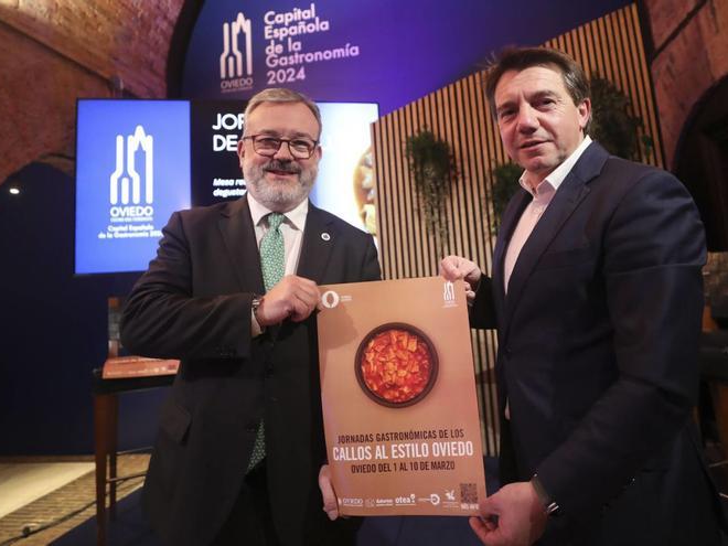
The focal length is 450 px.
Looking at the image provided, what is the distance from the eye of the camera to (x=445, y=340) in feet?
3.33

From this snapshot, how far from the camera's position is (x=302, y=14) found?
5.34 meters

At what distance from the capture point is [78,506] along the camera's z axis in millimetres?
3409

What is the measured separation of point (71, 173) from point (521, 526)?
5107mm

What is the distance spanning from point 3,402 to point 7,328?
75cm

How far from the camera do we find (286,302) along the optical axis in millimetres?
1020

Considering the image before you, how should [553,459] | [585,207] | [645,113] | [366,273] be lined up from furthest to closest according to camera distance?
[645,113]
[366,273]
[585,207]
[553,459]

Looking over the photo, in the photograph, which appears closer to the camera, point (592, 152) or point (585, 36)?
point (592, 152)

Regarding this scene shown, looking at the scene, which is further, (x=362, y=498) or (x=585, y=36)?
(x=585, y=36)

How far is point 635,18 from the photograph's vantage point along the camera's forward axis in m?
3.91

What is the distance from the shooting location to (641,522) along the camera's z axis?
88 centimetres

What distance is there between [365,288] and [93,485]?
4027 millimetres

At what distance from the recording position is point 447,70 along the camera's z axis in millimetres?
5073

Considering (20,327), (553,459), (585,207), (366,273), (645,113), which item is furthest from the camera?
(20,327)

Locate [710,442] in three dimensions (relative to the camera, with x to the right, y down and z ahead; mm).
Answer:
(2863, 1402, 3701)

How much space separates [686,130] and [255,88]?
14.4ft

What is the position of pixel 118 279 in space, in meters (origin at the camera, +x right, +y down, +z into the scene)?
(-2.46, 0.07, 4.60)

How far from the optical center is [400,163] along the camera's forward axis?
193 inches

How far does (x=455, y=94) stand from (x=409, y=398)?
4.40 m

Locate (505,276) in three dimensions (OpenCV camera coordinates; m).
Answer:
(0.37, 0.01, 1.16)

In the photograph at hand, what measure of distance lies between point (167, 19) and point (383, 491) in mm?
5994

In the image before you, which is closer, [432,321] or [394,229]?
[432,321]

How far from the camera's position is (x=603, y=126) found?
348cm
